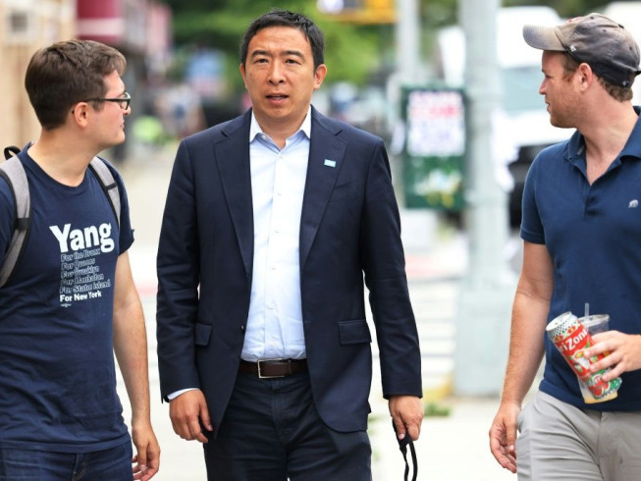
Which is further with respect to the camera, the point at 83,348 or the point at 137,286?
the point at 137,286

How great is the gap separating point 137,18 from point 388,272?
7323 centimetres

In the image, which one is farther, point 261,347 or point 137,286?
point 137,286

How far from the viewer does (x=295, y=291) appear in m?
7.26

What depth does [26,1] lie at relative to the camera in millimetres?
37798

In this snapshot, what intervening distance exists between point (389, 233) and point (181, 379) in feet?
2.66

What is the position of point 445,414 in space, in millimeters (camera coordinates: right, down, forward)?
(812, 1135, 15067)

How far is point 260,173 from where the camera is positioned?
24.5 feet

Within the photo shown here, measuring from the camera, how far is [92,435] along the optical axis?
6.83 meters

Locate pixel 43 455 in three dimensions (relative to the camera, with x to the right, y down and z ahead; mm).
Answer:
(-793, 618, 6628)

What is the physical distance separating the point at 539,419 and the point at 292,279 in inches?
35.6

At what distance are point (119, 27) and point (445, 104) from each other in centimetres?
4718

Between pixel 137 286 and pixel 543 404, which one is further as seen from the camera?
pixel 137 286

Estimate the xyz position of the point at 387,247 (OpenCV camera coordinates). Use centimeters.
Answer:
(21, 2, 737)

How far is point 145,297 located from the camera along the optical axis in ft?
87.1

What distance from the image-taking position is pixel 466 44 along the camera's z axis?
16.7m

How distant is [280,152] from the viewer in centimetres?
749

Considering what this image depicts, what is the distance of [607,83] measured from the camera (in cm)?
687

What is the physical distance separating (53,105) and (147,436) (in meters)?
1.13

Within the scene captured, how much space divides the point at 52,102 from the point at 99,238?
0.43 metres

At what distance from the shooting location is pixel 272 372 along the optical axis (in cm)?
722
